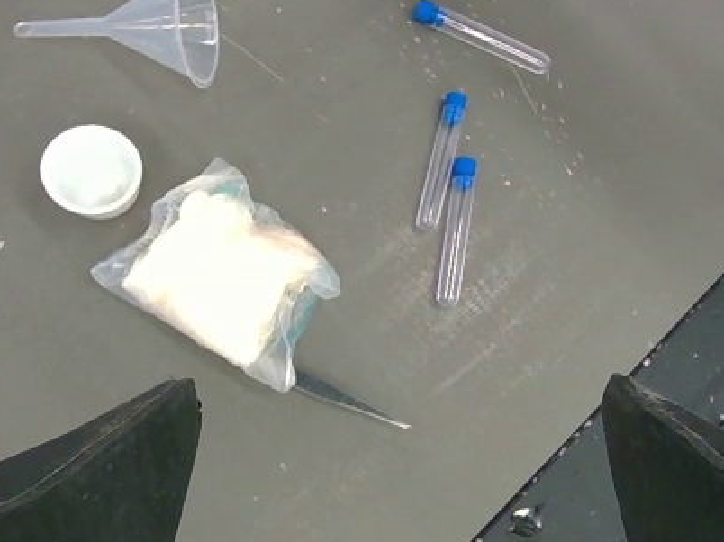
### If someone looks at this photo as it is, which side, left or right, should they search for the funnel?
left

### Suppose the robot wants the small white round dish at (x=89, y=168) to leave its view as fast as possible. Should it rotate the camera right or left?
right

